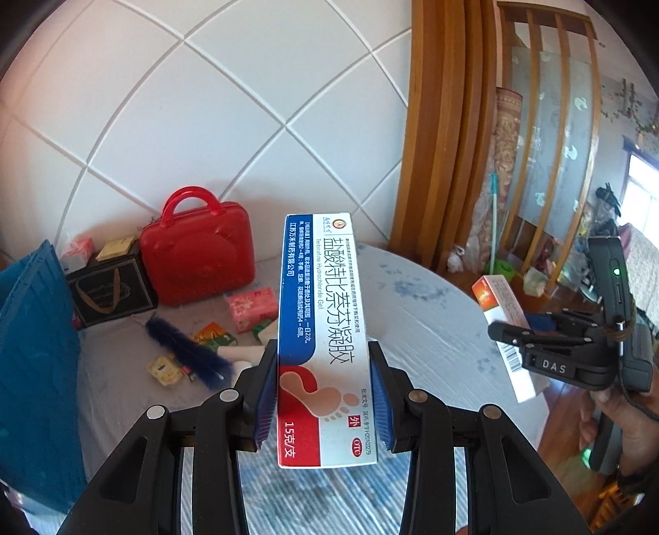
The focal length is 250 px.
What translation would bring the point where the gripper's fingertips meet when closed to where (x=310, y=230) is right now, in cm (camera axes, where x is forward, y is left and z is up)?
(1.2, 0.8, 6.4)

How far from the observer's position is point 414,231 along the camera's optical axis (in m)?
1.00

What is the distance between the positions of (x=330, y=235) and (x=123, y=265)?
63.8 cm

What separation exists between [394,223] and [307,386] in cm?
96.5

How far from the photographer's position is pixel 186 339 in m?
0.50

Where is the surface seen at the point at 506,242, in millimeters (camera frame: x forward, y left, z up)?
(1344, -1198, 251)

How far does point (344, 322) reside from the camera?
11.4 cm

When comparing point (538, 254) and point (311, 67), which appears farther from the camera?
point (538, 254)

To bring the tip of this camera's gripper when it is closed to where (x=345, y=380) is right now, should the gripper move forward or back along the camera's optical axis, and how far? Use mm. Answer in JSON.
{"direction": "back", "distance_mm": 31}

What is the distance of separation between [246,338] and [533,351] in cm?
55.1

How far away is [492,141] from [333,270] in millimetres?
1353

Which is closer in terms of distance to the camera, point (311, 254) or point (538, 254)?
point (311, 254)

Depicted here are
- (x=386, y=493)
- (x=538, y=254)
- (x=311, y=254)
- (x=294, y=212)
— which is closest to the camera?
(x=311, y=254)

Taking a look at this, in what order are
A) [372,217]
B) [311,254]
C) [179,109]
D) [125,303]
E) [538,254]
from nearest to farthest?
[311,254]
[179,109]
[125,303]
[372,217]
[538,254]

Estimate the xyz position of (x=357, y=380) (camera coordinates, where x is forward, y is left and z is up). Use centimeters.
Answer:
(10.0, -1.4, -4.2)

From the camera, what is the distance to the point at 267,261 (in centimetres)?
85.0

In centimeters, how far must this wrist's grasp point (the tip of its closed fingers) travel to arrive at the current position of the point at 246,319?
46.8

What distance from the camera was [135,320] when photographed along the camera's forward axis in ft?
1.85

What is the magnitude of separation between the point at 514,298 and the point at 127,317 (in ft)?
2.82

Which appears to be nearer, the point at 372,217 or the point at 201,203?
the point at 201,203

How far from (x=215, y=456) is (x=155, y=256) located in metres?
0.61

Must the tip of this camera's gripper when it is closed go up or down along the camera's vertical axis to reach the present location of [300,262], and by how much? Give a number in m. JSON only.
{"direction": "up", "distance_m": 0.044}

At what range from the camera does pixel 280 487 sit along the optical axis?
0.30 meters

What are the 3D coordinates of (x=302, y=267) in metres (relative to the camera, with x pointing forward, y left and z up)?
(0.129, 0.012, 0.007)

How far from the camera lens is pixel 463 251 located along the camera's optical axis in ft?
3.82

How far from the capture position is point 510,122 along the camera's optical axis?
846 millimetres

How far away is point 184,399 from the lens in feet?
1.35
